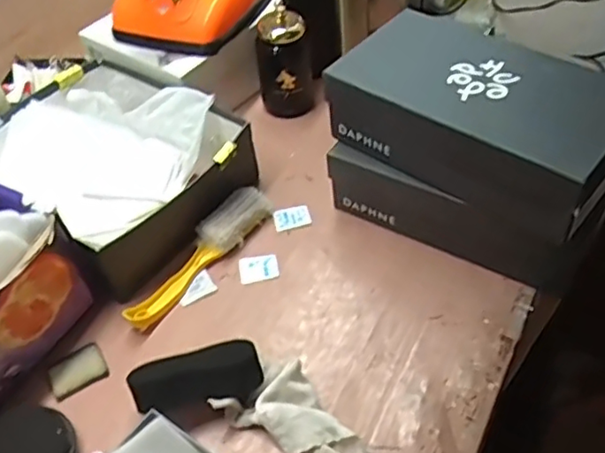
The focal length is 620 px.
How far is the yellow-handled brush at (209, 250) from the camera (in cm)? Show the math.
Edge pixels: (126, 320), (263, 193)
True span across the line of sight ≈ 22.5 cm
Span in the image = √((263 − 126)² + (320 − 193)²) = 187 px
Depth = focal length × true span ÷ span in the image = 620 × 22.5 ÷ 187 = 74.6 cm
